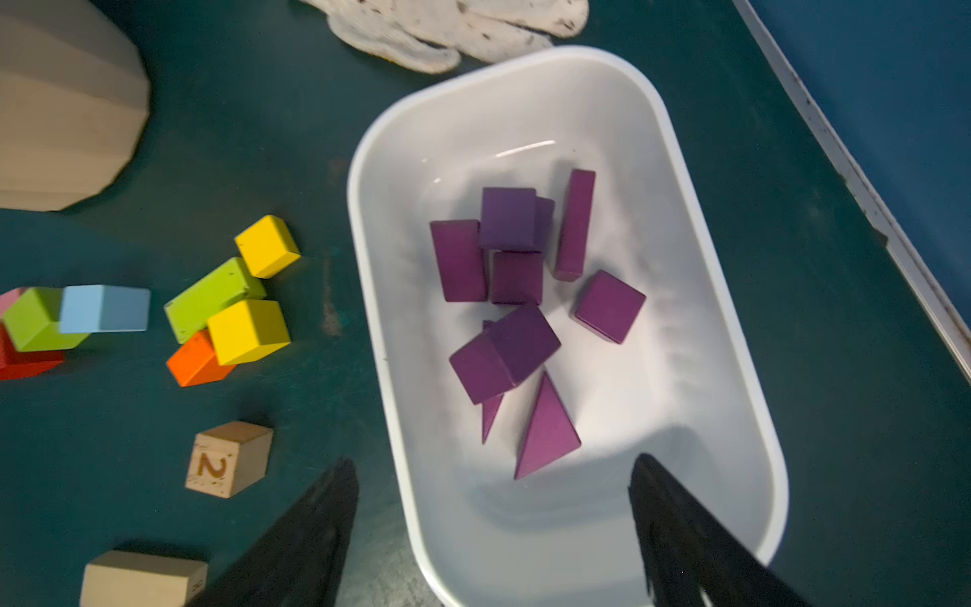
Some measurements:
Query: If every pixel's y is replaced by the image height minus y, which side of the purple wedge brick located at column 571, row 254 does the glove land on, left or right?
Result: left
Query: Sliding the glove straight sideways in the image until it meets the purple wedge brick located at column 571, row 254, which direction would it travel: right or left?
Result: right
